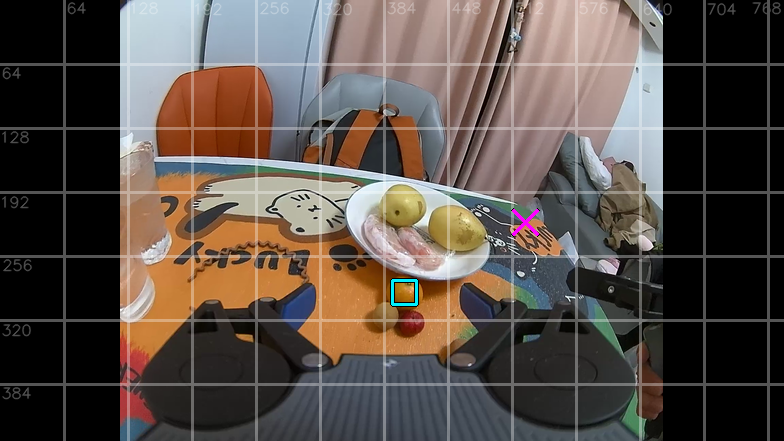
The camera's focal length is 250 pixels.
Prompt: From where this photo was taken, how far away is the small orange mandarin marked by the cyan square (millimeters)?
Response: 255 mm

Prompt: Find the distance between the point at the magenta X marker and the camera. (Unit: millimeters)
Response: 514 mm

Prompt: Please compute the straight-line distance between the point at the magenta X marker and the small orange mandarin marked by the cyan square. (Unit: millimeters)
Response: 398 mm

